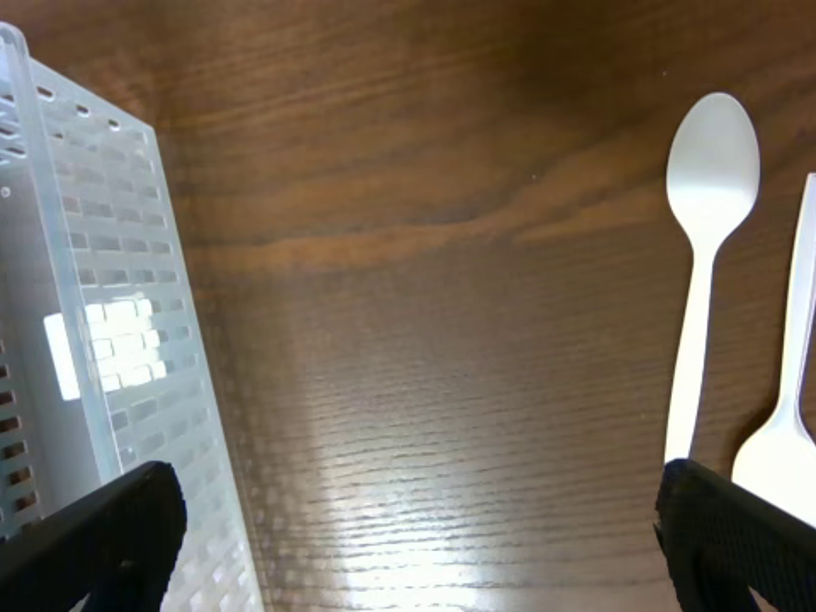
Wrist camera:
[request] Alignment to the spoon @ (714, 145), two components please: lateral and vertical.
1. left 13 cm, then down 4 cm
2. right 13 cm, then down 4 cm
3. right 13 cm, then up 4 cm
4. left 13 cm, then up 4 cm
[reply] 3.
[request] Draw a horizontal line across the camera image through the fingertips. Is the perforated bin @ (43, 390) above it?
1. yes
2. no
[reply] 1.
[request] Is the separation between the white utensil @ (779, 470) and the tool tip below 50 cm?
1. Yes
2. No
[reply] 1.
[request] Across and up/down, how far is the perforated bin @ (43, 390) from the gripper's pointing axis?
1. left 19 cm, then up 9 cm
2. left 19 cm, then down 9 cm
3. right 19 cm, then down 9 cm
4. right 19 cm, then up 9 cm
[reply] 2.
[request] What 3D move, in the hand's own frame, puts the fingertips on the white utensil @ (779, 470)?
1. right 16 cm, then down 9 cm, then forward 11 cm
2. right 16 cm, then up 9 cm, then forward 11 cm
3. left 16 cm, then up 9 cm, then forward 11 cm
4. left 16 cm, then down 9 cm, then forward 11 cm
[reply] 1.
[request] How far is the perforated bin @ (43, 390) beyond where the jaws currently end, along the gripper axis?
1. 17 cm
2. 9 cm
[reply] 1.
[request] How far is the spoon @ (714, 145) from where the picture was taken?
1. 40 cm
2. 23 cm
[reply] 2.
